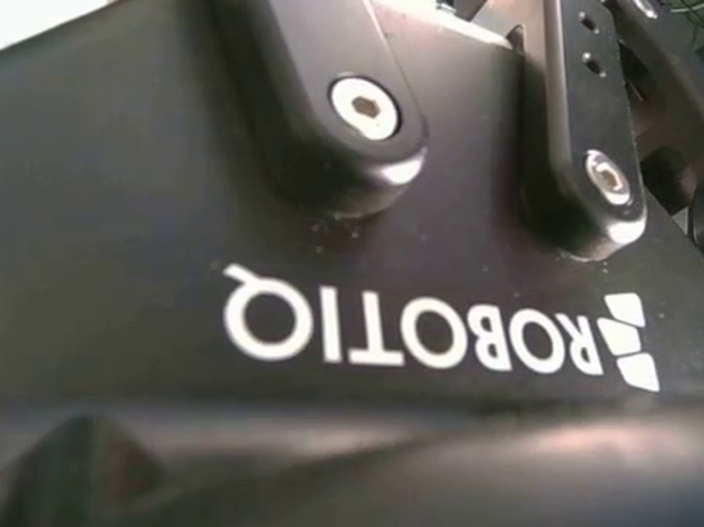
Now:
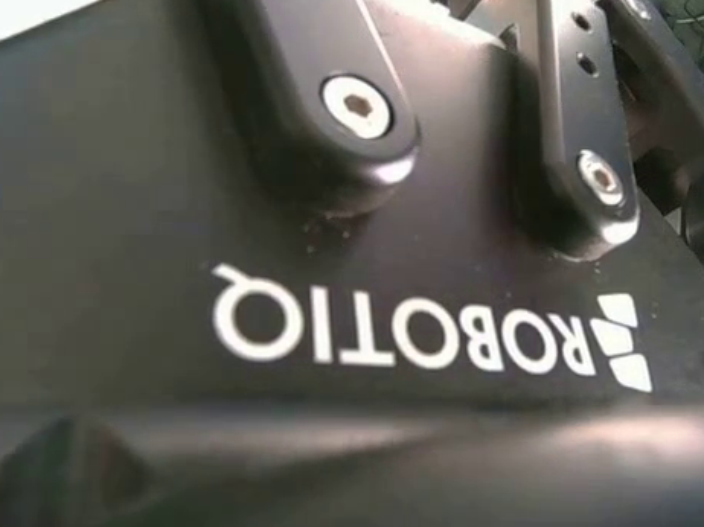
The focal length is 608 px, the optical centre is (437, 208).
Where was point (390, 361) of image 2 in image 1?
moved
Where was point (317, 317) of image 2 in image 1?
moved
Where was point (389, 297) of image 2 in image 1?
moved
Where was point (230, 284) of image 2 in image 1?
moved
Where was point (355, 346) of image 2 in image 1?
moved
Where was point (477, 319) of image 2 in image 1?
moved
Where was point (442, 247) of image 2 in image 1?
moved
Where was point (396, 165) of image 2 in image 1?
moved
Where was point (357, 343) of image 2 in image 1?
moved
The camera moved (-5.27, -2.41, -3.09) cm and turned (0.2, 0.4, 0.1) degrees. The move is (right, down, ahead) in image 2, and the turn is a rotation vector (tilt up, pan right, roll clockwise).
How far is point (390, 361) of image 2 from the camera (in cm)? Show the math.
In image 1: it moved, so can't triangulate
Depth by eye ≈ 7.7 cm
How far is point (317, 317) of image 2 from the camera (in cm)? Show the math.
In image 1: it moved, so can't triangulate
Depth by eye ≈ 7.5 cm
